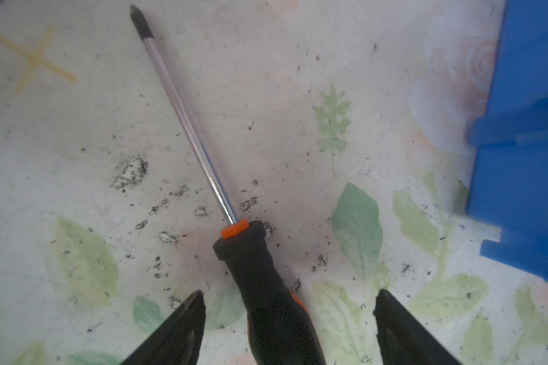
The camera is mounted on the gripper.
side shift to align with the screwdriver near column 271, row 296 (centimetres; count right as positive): -0.9
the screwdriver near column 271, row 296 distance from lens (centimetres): 9.7
